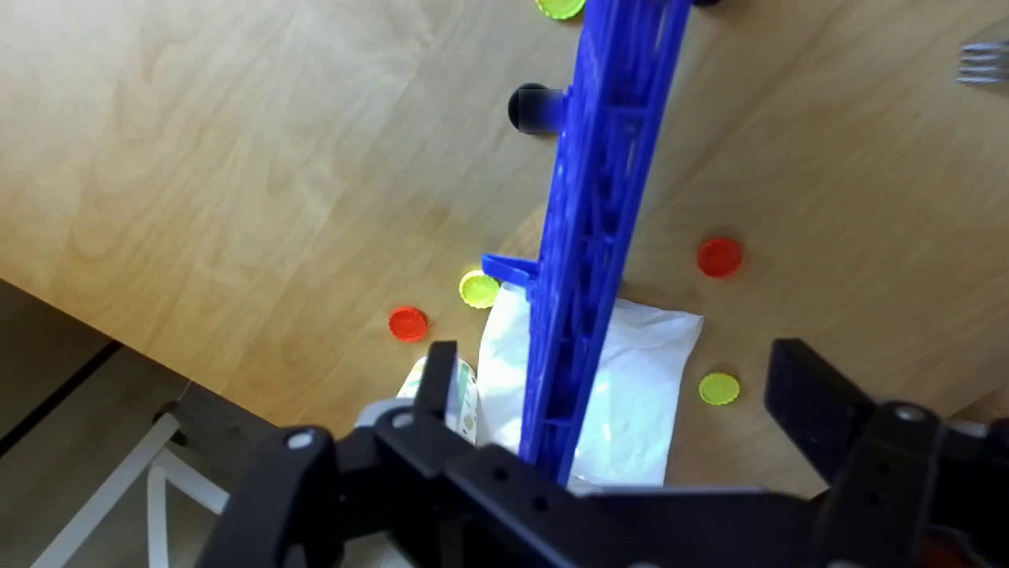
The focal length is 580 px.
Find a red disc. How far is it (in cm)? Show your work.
Pixel: (720, 253)
Edge pixels: (697, 257), (742, 257)
Size in the image = 742 - 697 = 45 px
Real size ≈ 3.2 cm
Distance = focal length × real size / size in the image = 580 × 3.2 / 45 = 41.2 cm
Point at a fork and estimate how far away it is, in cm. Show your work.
Pixel: (986, 54)
Edge pixels: (981, 42), (984, 82)
Size in the image = √((984 - 981)² + (82 - 42)²) = 40 px
Real size ≈ 2.3 cm
Distance = focal length × real size / size in the image = 580 × 2.3 / 40 = 33.4 cm
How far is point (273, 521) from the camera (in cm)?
8.6
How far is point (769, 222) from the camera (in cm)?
40.5
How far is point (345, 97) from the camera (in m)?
0.389
